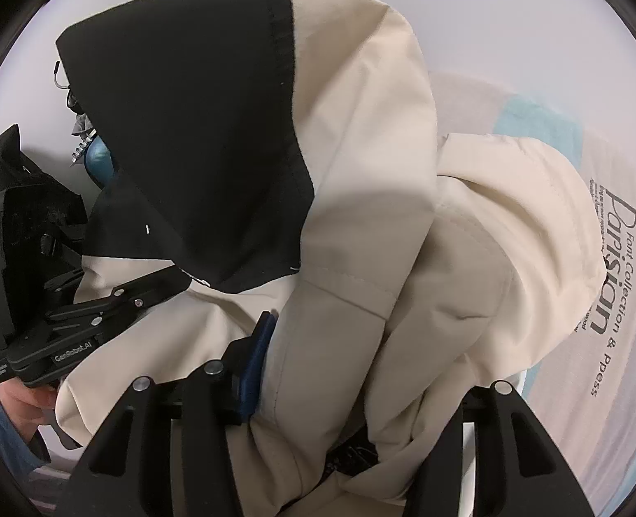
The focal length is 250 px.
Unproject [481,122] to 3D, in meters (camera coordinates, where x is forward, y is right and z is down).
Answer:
(0.241, 0.206, -0.173)

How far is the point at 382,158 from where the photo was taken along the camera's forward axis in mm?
68

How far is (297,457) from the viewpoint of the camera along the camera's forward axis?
0.066m

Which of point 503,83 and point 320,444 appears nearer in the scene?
point 320,444

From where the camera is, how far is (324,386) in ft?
0.217

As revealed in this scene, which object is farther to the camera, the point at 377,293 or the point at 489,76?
the point at 489,76

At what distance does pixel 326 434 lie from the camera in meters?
0.066

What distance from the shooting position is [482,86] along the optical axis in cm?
26.2

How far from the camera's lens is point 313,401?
6.6 centimetres

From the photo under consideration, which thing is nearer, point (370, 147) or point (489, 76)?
point (370, 147)

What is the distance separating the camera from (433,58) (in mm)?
298

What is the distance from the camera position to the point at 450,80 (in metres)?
0.287

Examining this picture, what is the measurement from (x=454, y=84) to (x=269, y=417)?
1.444 ft

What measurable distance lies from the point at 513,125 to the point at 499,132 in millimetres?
34

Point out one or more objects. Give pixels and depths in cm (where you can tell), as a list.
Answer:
- printed bedsheet (611, 281)
- jacket (401, 259): 6.7 cm

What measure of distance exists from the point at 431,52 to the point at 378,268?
1.468 ft

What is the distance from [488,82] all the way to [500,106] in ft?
0.240

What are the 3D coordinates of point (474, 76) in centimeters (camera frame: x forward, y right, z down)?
(27.5, 24.9, -29.4)
